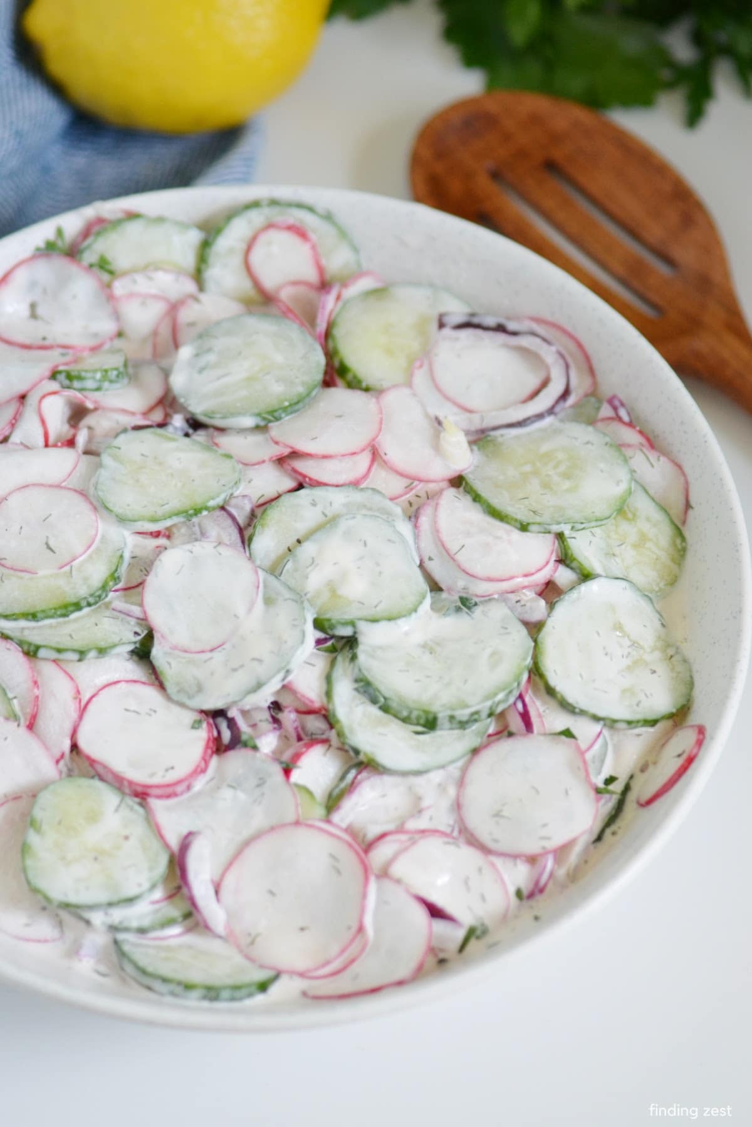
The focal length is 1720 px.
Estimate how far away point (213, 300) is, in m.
0.521
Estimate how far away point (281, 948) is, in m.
0.399
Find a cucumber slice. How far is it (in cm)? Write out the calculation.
Location: (444, 664)
Opposite edges: (356, 677), (530, 648)
Apparent size = √((530 - 356)² + (677 - 648)²) = 176 px
Actual size ≈ 4.5 cm
Distance = focal length · actual size / apparent size = 1720 · 4.5 / 176 = 44.0 cm
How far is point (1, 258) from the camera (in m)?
0.515
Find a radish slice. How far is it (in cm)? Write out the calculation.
Location: (296, 897)
Opposite edges: (235, 946), (356, 848)
Apparent size = √((356 - 235)² + (946 - 848)²) = 156 px
Actual size ≈ 3.7 cm
Distance = focal length · actual size / apparent size = 1720 · 3.7 / 156 = 40.8 cm
